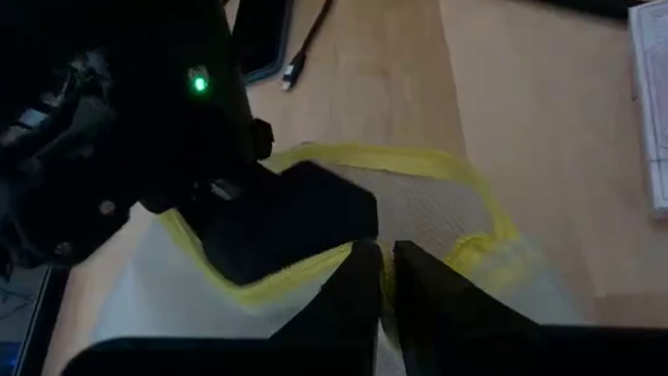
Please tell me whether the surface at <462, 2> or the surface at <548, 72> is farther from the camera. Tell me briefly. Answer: Probably the surface at <462, 2>.
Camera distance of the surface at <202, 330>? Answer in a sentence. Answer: I'd say 24.7 centimetres.
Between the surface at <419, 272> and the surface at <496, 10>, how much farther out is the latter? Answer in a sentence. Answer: The gap is 17.1 centimetres.
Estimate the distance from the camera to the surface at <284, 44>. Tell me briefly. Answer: Depth: 36.5 centimetres.
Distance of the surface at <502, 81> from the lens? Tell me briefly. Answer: About 23.0 centimetres from the camera.
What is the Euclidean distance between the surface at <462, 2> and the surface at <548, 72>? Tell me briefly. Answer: Just about 8.8 centimetres.
